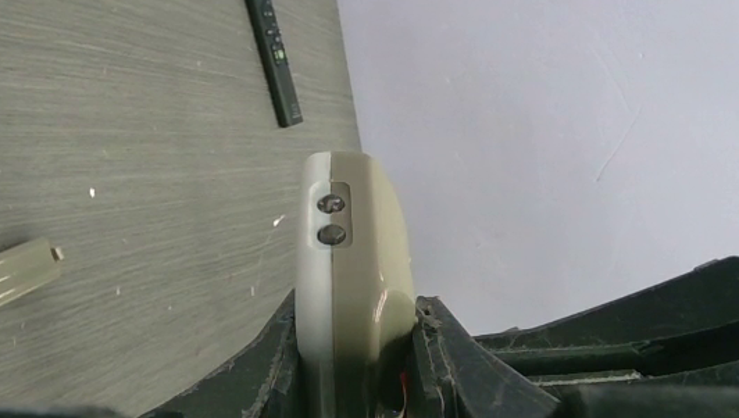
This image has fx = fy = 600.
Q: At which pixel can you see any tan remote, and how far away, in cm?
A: (346, 240), 10.8 centimeters
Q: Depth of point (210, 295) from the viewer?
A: About 46.3 centimeters.
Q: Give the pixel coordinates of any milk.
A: Not in view.
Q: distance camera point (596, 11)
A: About 78.0 centimeters.
